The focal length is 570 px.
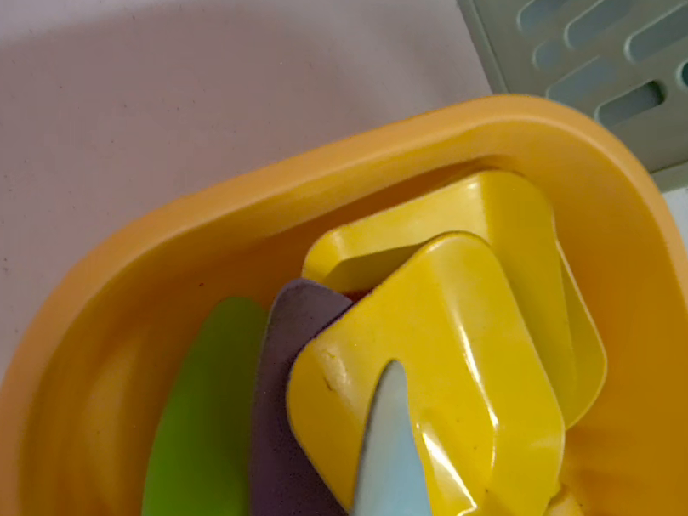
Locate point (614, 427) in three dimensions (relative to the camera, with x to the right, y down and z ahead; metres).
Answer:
(0.085, 0.050, 0.177)

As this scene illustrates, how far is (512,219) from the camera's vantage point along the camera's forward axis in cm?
15.6

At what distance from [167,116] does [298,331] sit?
0.257ft

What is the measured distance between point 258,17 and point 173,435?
12.2cm

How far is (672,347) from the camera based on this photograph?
153 millimetres

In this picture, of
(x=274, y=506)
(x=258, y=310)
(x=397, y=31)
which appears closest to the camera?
(x=274, y=506)

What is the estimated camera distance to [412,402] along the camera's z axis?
150 mm

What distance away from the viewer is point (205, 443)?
0.468 feet

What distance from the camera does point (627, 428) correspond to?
17.2 centimetres

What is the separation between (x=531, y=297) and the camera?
15.9cm

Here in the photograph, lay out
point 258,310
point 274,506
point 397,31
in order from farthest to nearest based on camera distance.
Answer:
point 397,31, point 258,310, point 274,506

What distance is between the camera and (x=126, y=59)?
17.0 centimetres

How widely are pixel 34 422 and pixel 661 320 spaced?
0.492 ft

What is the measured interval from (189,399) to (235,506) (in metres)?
0.030

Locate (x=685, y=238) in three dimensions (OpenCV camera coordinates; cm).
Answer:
(14.1, -0.6, 24.1)

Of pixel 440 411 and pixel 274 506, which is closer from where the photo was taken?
pixel 274 506

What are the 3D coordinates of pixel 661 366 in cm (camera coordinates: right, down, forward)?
(8.7, 2.9, 15.7)

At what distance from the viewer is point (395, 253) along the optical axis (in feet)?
0.505

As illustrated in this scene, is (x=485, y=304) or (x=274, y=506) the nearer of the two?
(x=274, y=506)

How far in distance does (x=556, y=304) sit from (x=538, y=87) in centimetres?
7.5

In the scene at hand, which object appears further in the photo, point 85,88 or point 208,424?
point 85,88

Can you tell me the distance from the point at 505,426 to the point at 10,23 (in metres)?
0.173

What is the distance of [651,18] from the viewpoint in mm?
156
